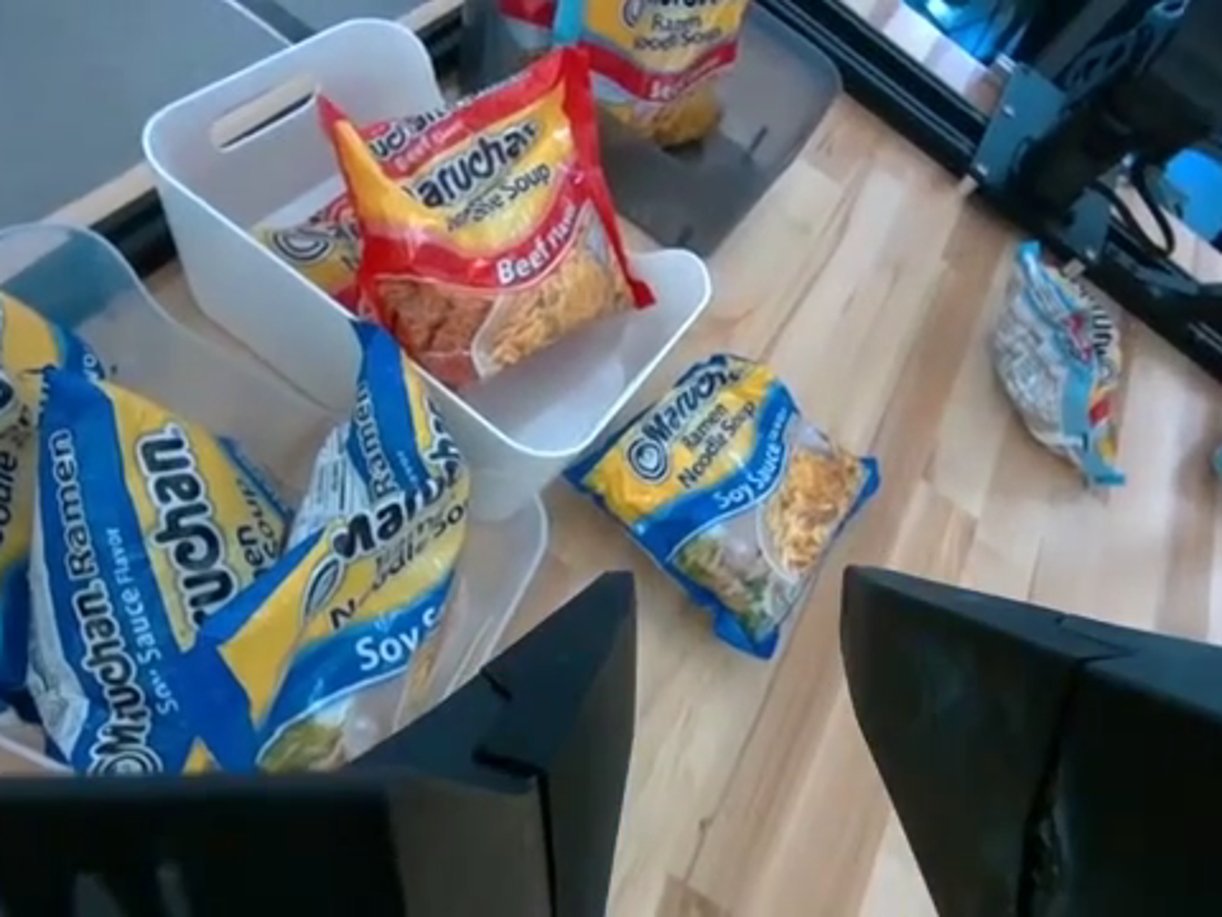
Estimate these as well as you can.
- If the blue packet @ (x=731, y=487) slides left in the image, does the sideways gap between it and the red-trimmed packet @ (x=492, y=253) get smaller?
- yes
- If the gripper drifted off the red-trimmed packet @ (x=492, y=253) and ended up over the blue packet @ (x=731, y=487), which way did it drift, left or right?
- right
